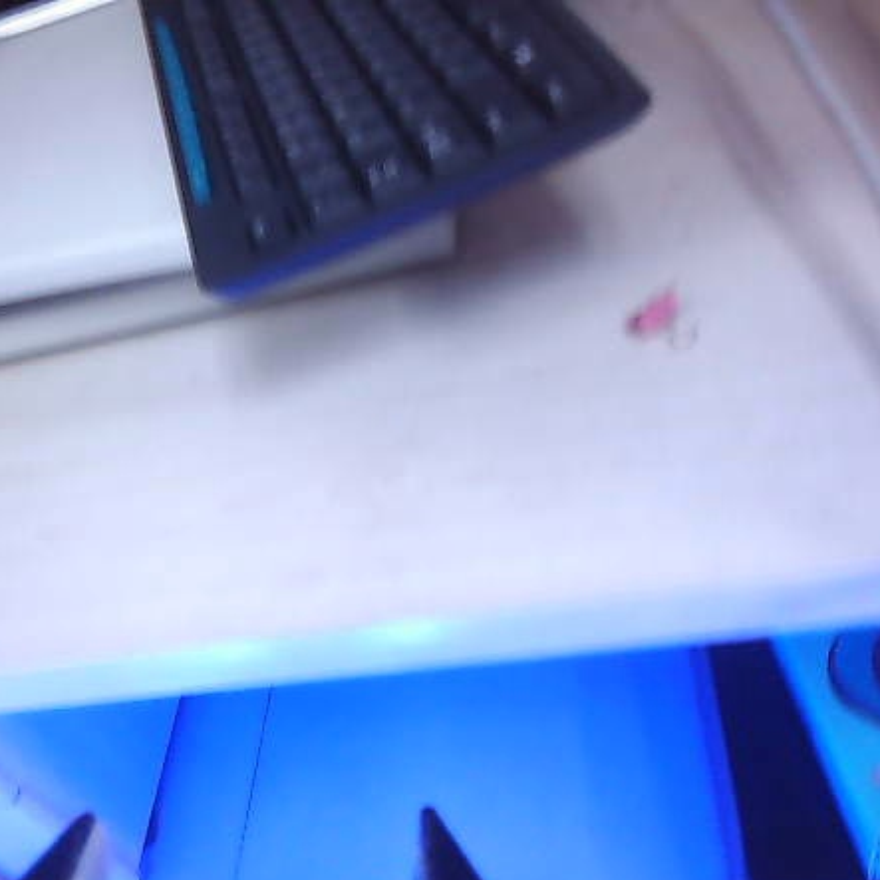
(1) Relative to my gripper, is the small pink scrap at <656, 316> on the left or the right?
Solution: Right.
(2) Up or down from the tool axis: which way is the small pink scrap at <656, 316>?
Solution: Down.
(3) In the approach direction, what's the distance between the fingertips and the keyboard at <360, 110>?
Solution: 25.5 centimetres.
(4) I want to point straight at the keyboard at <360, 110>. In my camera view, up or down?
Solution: Up.
